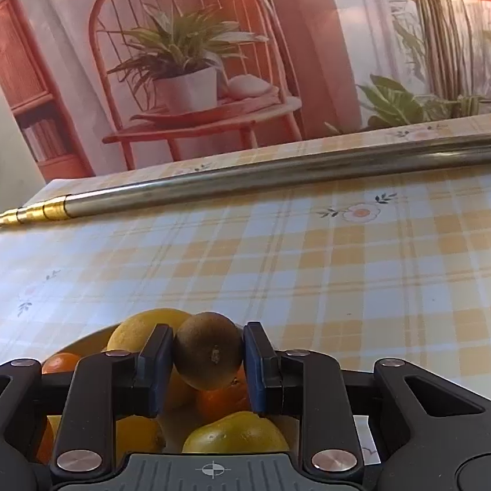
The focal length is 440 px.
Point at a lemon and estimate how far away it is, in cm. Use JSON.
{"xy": [239, 432], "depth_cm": 16.0}
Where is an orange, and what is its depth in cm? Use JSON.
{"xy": [222, 401], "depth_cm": 19.4}
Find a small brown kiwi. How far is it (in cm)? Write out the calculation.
Pixel: (206, 341)
Edge pixels: (207, 312), (207, 389)
Apparent size = 389 - 312 = 77 px
True size: about 2.4 cm
Depth = focal length * true size / apparent size = 440 * 2.4 / 77 = 13.7 cm
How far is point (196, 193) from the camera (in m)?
0.453
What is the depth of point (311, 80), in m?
0.763
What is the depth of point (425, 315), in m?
0.233
